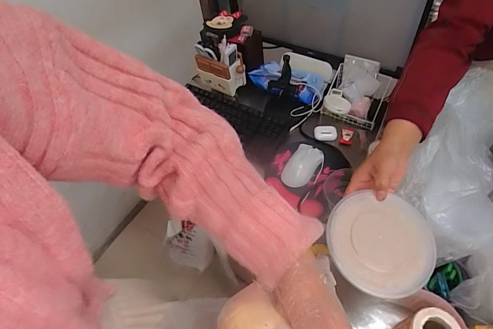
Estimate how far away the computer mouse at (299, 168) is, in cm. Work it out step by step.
Edges: (316, 148), (287, 186)
Physical size ≈ 11.5 cm
Size in pixels = √((316 - 287)² + (186 - 148)²) = 48 px
Focal length ≈ 320 px
Distance from the camera = focal length × physical size / size in pixels = 320 × 11.5 / 48 = 76.7 cm
